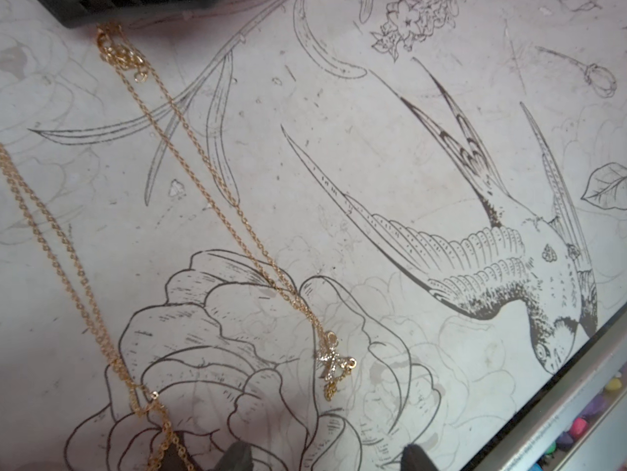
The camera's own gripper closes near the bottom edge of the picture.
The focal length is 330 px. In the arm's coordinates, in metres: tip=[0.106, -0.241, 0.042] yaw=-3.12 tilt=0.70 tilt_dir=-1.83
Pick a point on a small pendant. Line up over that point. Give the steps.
Small pendant: pixel (334, 361)
Spot straight below the gripper: (307, 431)
Error right in the image ~ 0.011 m
Error up in the image ~ 0.025 m
Image right, in the arm's axes = (cos(yaw), sin(yaw)) = (cos(-3.12), sin(-3.12)) = (-1.000, -0.022)
Image up, in the arm's axes = (-sin(yaw), cos(yaw)) = (0.022, -1.000)
Move = error right * image right + error up * image up = 0.011 * (-1.000, -0.022) + 0.025 * (0.022, -1.000) = (-0.010, -0.025) m
Goal = tip + move = (0.106, -0.241) + (-0.010, -0.025) = (0.096, -0.266) m
Distance to move = sqrt((-0.010)**2 + (-0.025)**2) = 0.027 m
Lined up before moving (within 0.02 m)? 0.027 >= 0.02, so no
